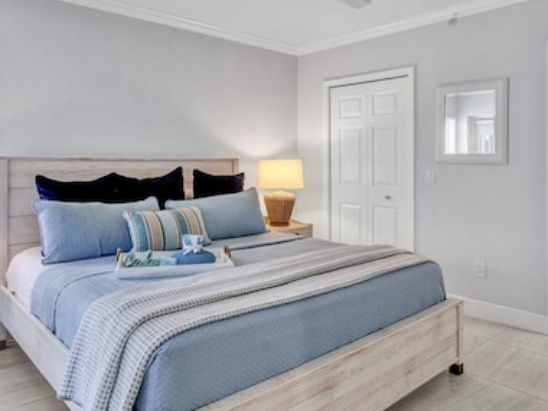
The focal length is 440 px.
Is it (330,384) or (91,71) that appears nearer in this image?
(330,384)

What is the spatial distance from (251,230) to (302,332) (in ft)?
5.01

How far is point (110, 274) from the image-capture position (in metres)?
2.14

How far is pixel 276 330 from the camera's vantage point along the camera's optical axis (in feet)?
5.63

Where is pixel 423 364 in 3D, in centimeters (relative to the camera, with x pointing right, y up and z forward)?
(74, -79, 236)

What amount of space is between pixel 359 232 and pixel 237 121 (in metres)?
1.61

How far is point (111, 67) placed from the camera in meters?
3.31

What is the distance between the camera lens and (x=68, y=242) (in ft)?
8.01

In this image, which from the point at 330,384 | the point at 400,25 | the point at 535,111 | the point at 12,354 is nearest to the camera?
the point at 330,384

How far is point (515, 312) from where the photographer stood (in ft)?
11.3

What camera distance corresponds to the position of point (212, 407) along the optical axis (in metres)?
1.49

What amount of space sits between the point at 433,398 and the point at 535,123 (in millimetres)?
2066

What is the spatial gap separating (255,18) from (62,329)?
9.45 ft

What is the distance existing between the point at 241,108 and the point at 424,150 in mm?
1713

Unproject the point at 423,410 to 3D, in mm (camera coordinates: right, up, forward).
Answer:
(718, -988, 2301)

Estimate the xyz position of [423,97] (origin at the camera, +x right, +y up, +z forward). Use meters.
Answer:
(1.26, 0.93, 3.82)

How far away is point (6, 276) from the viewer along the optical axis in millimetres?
2778

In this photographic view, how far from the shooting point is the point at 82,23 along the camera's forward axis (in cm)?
312

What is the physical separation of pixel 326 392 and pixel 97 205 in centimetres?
172

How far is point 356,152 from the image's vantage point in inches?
173

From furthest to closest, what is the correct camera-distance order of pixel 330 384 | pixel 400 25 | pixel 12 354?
pixel 400 25 > pixel 12 354 > pixel 330 384

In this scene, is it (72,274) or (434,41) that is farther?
(434,41)

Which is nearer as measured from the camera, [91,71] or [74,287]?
[74,287]
